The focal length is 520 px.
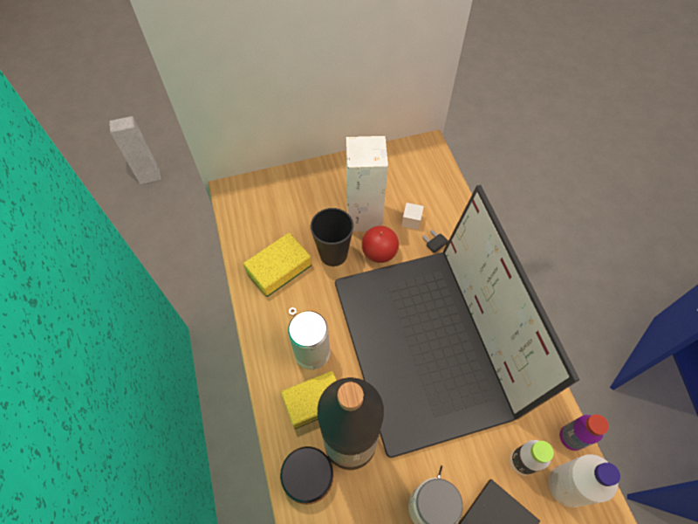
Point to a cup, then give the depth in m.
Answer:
(332, 231), 1.039 m

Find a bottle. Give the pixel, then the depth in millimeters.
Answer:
(531, 457), 784 millimeters

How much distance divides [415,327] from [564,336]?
1.012m

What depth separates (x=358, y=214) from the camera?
1030 millimetres

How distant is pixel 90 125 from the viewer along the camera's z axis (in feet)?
7.340

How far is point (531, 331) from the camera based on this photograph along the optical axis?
0.786 meters

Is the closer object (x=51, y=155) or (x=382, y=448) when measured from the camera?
(x=382, y=448)

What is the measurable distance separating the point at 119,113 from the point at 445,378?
1.990 meters

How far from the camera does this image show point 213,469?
5.120 feet

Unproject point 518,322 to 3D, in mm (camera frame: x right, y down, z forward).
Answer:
(268, 96, 818)

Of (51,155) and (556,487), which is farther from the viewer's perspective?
(51,155)

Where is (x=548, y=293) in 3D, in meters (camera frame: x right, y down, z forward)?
(0.710, 0.110, 1.843)

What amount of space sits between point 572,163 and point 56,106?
2.240 m

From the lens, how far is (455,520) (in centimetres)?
73.3

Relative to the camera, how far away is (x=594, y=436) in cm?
79.7

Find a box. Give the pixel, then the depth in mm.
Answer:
(366, 181), 938 mm

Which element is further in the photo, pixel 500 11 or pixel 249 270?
pixel 500 11

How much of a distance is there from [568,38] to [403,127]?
1.793 metres

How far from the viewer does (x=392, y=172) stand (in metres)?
1.162

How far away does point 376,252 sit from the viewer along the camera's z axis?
3.276 feet
